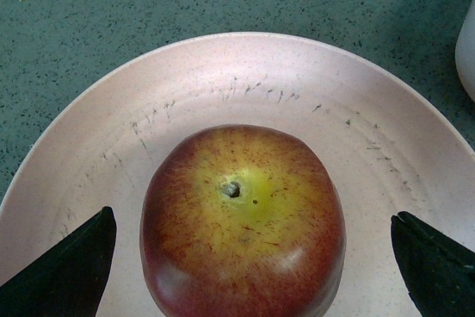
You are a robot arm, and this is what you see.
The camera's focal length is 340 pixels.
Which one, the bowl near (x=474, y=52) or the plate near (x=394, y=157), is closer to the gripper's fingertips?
the plate
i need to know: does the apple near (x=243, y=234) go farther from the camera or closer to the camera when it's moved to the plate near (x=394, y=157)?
farther
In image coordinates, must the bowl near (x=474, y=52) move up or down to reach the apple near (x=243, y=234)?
down
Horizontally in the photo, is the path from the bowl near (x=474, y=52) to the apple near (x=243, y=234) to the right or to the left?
left
